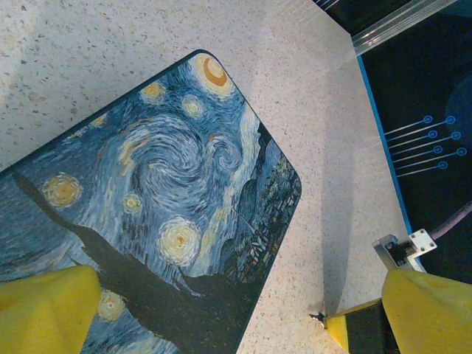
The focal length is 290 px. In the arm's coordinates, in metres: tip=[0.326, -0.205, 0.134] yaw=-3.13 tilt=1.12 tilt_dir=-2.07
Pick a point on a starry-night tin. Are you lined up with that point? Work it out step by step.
Starry-night tin: at (169, 214)
Spot straight below the gripper: (162, 287)
Gap right in the picture ≈ -0.001 m
Gap up in the picture ≈ 0.033 m
Picture right, in the arm's axes = (cos(yaw), sin(yaw)) = (cos(-3.13), sin(-3.13)) = (-1.000, -0.012)
Picture up, in the arm's axes = (-sin(yaw), cos(yaw)) = (0.012, -1.000)
Move = gap right × picture right + gap up × picture up = -0.001 × (-1.000, -0.012) + 0.033 × (0.012, -1.000) = (0.001, -0.033) m
Target = tip + move = (0.326, -0.205) + (0.001, -0.033) = (0.327, -0.238) m
Distance to move = √(0.001² + (-0.033)²) = 0.033 m
Lined up (within 0.02 m)? 0.033 ≥ 0.02, so no
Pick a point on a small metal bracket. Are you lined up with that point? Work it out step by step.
Small metal bracket: at (404, 247)
Spot straight below the gripper: (162, 287)
Gap right in the picture ≈ 0.251 m
Gap up in the picture ≈ 0.048 m
Picture right, in the arm's axes = (cos(yaw), sin(yaw)) = (cos(-3.13), sin(-3.13)) = (-1.000, -0.012)
Picture up, in the arm's axes = (-sin(yaw), cos(yaw)) = (0.012, -1.000)
Move = gap right × picture right + gap up × picture up = 0.251 × (-1.000, -0.012) + 0.048 × (0.012, -1.000) = (-0.250, -0.051) m
Target = tip + move = (0.326, -0.205) + (-0.250, -0.051) = (0.076, -0.256) m
Distance to move = √((-0.250)² + (-0.051)²) = 0.255 m
Lined up (within 0.02 m)? 0.255 ≥ 0.02, so no
